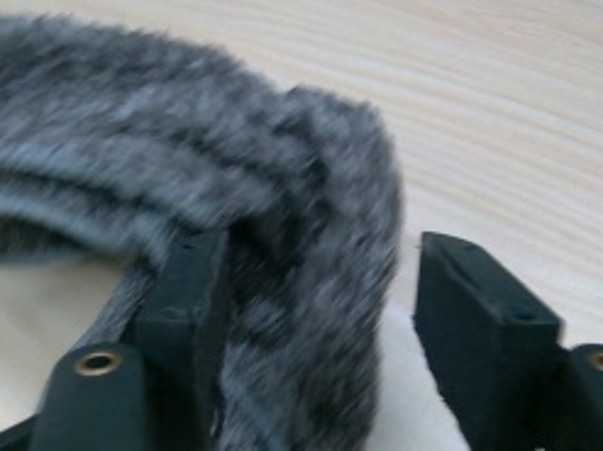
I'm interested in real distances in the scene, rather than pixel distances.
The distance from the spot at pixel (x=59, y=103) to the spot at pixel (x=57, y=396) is 12.1 centimetres.
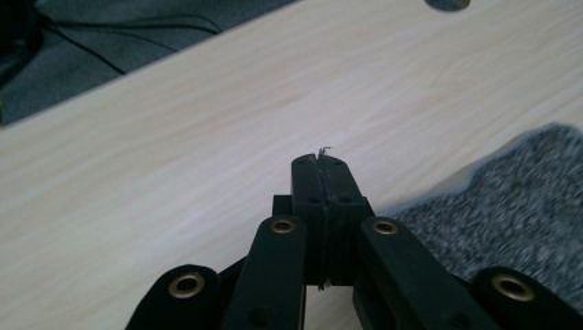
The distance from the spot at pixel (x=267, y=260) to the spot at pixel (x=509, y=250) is 21.9 centimetres.
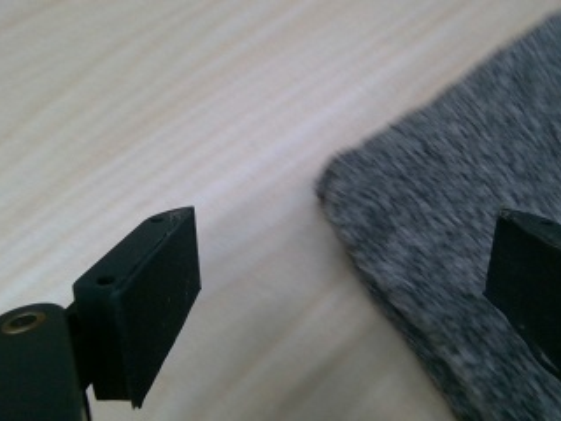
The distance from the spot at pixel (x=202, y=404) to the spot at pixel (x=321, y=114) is 11.7 centimetres.
